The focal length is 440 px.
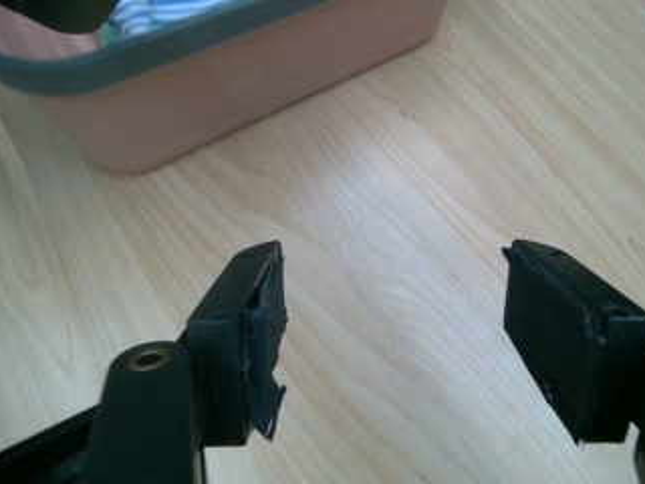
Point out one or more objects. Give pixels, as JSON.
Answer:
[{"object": "striped cloth", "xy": [148, 15]}]

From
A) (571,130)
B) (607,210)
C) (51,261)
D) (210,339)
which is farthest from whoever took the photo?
(571,130)

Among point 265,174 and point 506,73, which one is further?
point 506,73

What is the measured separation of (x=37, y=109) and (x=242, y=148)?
0.12 meters

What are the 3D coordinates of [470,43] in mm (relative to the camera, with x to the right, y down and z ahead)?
(107, -143, 306)

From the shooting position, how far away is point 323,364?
0.22 metres

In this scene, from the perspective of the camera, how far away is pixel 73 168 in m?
0.26

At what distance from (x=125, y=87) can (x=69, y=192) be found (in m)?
0.09

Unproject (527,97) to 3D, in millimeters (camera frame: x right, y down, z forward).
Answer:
(141, -99, 289)

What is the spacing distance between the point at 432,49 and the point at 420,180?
0.356ft

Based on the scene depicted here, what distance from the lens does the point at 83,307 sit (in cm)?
22.7

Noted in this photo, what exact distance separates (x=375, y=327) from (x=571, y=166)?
6.58 inches

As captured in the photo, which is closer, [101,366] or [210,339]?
[210,339]

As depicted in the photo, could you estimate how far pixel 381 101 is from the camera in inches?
11.15

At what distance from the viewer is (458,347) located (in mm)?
223

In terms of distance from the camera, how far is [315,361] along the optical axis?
21.9 cm

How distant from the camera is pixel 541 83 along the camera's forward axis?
0.966ft

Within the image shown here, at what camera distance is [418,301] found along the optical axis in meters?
0.23
